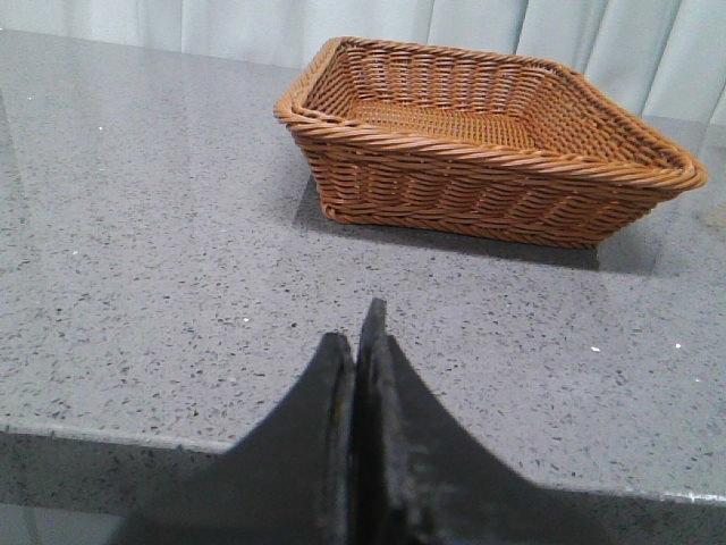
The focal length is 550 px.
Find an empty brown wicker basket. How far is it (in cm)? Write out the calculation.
Pixel: (477, 148)
Edge pixels: (279, 121), (704, 170)
Size in the image = √((704 − 279)² + (170 − 121)²) = 428 px
True size ≈ 22.9 cm
Distance = focal length × true size ÷ size in the image = 550 × 22.9 ÷ 428 = 29.4 cm
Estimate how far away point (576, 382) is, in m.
0.233
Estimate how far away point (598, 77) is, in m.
0.738
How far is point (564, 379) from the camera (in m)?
0.233
